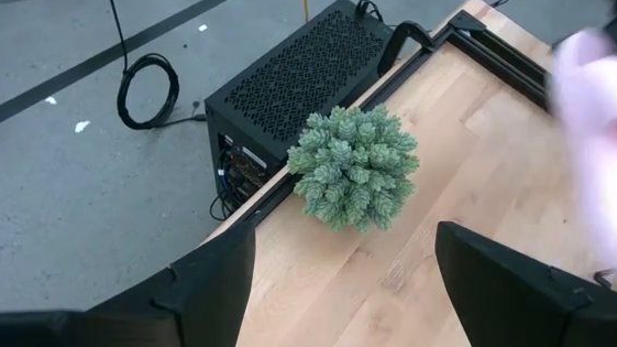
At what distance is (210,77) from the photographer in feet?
5.335

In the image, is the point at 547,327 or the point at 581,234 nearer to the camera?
the point at 547,327

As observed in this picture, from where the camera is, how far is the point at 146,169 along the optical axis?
136.5cm

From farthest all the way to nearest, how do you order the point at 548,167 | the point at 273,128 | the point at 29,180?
the point at 29,180 > the point at 273,128 > the point at 548,167

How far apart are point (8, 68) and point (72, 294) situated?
3.283ft

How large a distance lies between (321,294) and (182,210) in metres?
1.005

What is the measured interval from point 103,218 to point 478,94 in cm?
123.5

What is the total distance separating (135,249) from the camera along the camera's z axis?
1.223 metres

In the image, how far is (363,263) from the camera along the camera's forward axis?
453mm

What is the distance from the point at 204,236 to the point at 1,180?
730 mm

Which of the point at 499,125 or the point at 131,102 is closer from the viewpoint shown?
the point at 499,125

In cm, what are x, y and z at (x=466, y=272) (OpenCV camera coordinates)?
(4.0, 2.5, 8.8)

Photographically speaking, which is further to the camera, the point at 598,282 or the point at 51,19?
the point at 51,19

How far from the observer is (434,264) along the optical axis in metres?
0.469

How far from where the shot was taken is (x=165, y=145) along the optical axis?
4.666 feet

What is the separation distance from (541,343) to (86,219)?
143.9cm

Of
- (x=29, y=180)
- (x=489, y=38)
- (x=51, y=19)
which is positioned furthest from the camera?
(x=51, y=19)

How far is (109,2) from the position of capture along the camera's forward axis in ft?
5.688

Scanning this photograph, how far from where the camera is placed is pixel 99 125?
4.659 feet

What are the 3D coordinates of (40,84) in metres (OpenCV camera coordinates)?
(-1.090, -0.362, 1.463)

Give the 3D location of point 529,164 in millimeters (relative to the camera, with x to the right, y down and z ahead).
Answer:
(371, -15, 584)

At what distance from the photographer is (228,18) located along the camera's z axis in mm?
1825

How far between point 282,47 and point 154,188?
73.1cm
